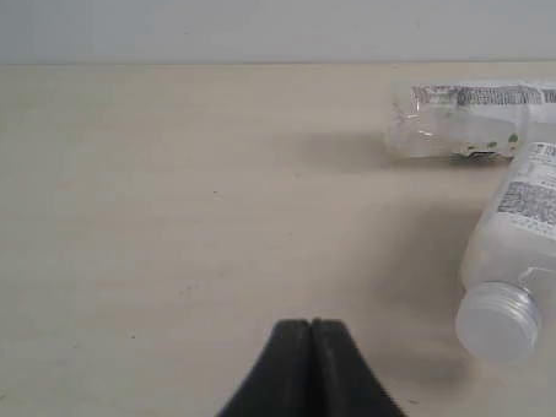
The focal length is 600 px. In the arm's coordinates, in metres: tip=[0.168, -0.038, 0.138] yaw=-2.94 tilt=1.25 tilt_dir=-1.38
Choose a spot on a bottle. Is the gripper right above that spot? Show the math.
Bottle: at (523, 260)
Spot straight below the gripper: below the image
Gap right in the image ≈ 0.119 m
Gap up in the image ≈ 0.162 m
Image right, in the arm's axes = (cos(yaw), sin(yaw)) = (cos(-2.94), sin(-2.94)) = (-0.980, -0.200)
Image up, in the arm's axes = (-sin(yaw), cos(yaw)) = (0.200, -0.980)
Move = gap right × image right + gap up × image up = 0.119 × (-0.980, -0.200) + 0.162 × (0.200, -0.980) = (-0.084, -0.183) m
Target = tip + move = (0.168, -0.038) + (-0.084, -0.183) = (0.084, -0.221) m
Distance to move = √((-0.084)² + (-0.183)²) = 0.201 m
Lined up (within 0.02 m)? 0.201 ≥ 0.02, so no
